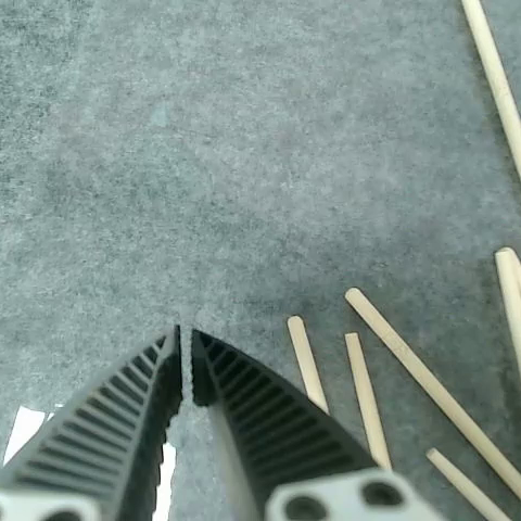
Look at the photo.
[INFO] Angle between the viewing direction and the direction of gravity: 7°
